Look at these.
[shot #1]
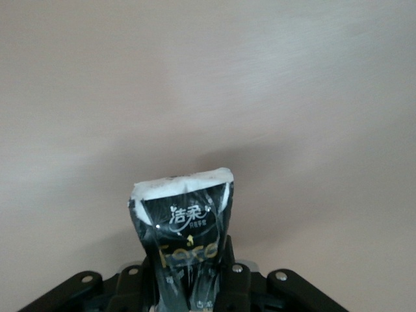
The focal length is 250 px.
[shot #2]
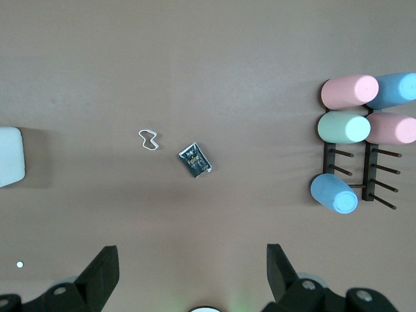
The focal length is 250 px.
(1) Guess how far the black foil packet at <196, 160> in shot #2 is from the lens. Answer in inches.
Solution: 25.0
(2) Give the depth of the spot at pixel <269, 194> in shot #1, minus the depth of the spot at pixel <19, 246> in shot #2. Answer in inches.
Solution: -20.0
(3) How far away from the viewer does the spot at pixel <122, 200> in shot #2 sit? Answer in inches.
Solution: 26.5
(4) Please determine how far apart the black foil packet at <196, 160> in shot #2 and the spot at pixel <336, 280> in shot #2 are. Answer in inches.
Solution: 20.6
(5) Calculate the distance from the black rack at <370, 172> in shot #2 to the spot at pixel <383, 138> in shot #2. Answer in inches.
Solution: 4.6
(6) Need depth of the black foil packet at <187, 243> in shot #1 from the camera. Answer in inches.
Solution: 4.0
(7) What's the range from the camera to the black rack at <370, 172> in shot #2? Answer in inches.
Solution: 25.4
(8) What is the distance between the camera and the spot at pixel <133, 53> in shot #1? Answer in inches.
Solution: 6.6
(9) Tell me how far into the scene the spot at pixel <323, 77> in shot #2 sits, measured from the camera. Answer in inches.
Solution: 24.0
